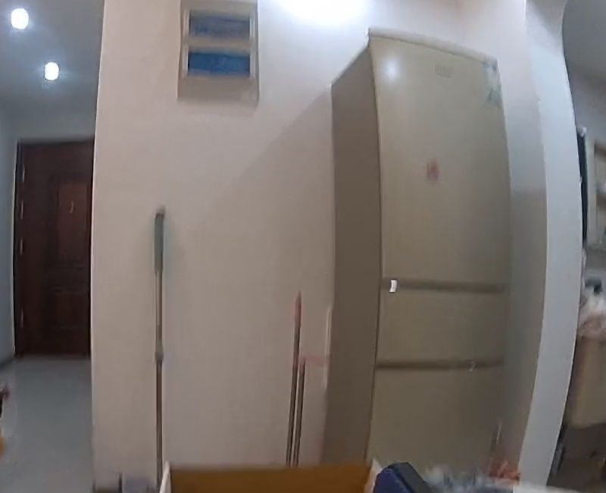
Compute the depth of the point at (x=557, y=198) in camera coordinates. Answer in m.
1.695 metres.

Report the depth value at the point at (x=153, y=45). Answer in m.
1.726 metres.

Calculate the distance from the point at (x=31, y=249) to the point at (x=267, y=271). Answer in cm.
316.6 centimetres.

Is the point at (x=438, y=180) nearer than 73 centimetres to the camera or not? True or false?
False.

